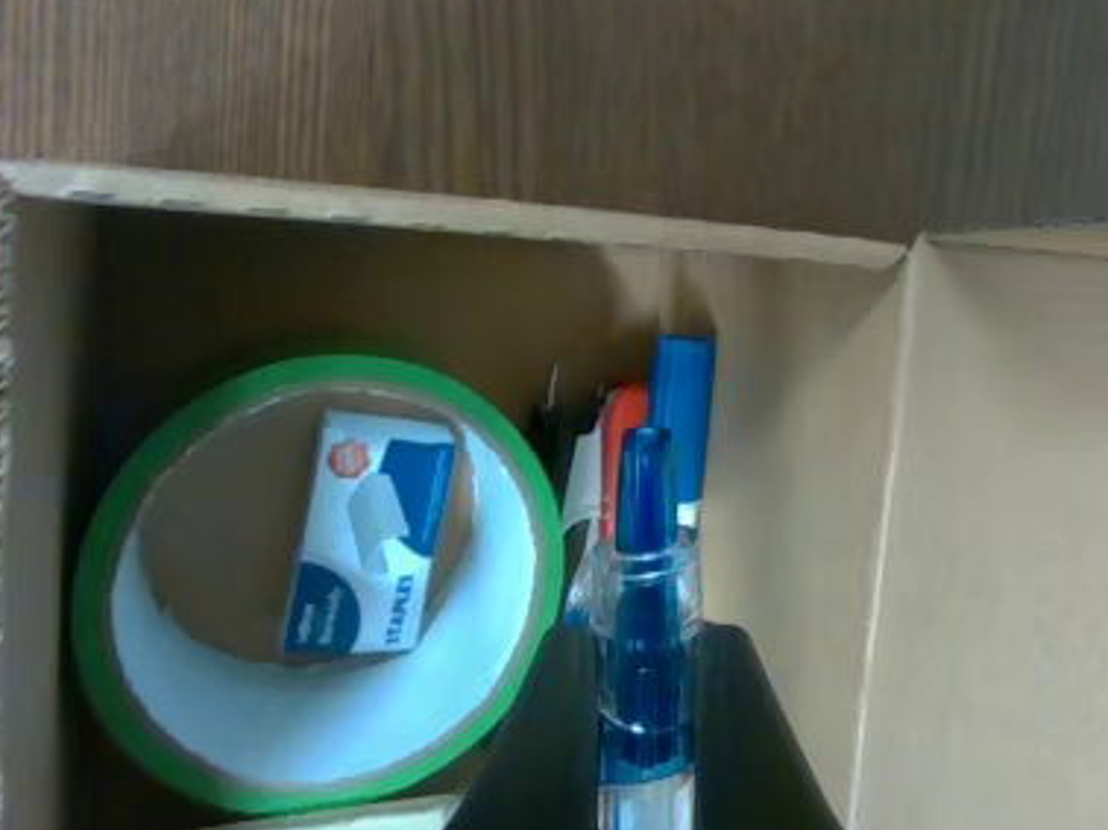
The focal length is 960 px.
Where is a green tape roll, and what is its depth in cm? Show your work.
Pixel: (253, 734)
Edges: (71, 609), (558, 555)
Apparent span = √((558 − 71)² + (609 − 555)²) = 490 px
Actual span ≈ 8.9 cm
Distance = focal length × actual span ÷ apparent span = 960 × 8.9 ÷ 490 = 17.4 cm
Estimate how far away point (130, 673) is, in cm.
17.1
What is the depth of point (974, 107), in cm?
29.9
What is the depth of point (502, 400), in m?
0.240
